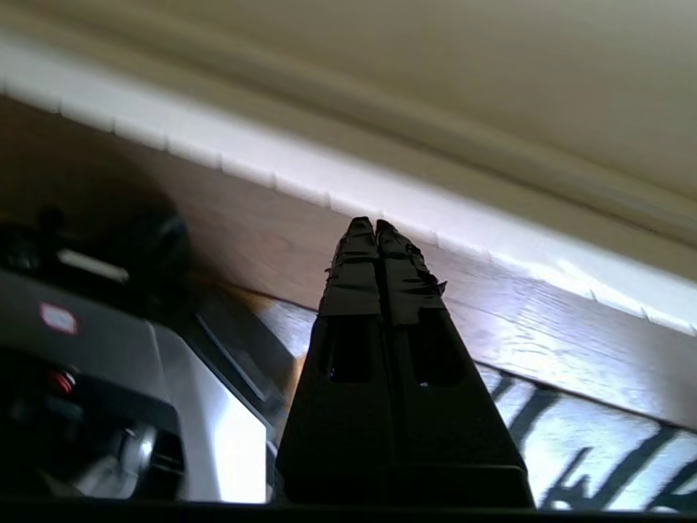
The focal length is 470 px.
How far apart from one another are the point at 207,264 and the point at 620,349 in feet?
1.985

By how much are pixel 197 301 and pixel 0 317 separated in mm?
191

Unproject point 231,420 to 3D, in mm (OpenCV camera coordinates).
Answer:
(-123, 168, 487)

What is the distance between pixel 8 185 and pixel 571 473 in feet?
3.187

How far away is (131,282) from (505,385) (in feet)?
1.790

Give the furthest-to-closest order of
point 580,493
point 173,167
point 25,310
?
point 580,493, point 173,167, point 25,310

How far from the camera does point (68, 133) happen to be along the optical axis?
2.002 ft

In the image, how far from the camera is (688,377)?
0.679 metres

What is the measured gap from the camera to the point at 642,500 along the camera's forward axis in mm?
776

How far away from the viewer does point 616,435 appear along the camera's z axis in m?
0.730

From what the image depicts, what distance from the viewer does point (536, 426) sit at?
0.737 m

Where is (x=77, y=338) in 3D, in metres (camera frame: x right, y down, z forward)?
(-0.267, 0.075, 0.446)

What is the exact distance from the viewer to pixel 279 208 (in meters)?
0.630

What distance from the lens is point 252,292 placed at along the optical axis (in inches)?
27.37

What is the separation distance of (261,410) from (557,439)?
1.657 ft

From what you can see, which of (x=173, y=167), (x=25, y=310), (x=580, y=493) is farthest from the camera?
(x=580, y=493)

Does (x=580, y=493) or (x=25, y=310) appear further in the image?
(x=580, y=493)

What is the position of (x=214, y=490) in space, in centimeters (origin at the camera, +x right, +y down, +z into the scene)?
(-15.3, 26.0, 52.1)

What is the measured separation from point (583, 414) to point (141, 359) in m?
0.639

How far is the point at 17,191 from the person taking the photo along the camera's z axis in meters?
0.643

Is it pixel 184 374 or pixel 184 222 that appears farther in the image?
pixel 184 222

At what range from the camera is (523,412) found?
730 mm

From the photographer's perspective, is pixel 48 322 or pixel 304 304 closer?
pixel 48 322
